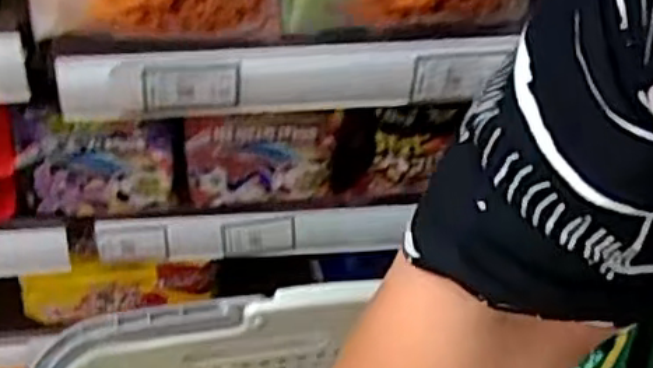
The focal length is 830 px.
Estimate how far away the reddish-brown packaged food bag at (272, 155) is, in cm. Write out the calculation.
Edges: (185, 163), (332, 157)
True size ≈ 11.6 cm
Size in pixels = sqrt((332 - 185)^2 + (163 - 157)^2) = 147 px
Distance from the camera = focal length * true size / size in pixels = 830 * 11.6 / 147 = 65.5 cm
